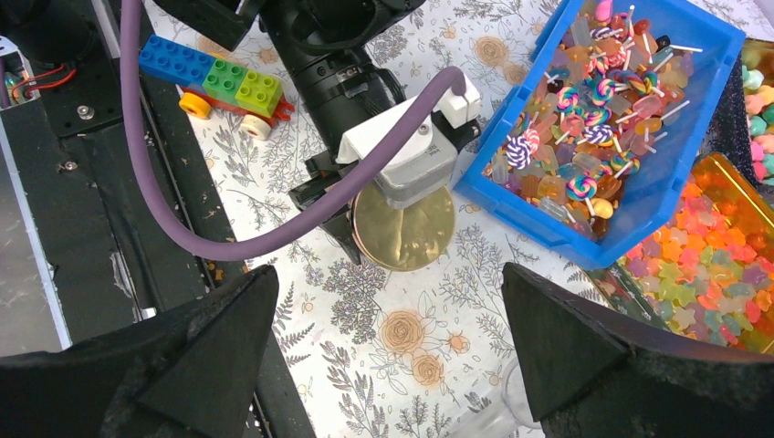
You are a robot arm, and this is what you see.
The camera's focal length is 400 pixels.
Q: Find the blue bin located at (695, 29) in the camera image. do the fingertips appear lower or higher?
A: Lower.
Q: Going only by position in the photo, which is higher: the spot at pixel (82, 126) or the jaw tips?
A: The spot at pixel (82, 126).
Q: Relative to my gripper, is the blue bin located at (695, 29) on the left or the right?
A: Right.
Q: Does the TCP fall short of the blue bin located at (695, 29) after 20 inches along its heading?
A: No.
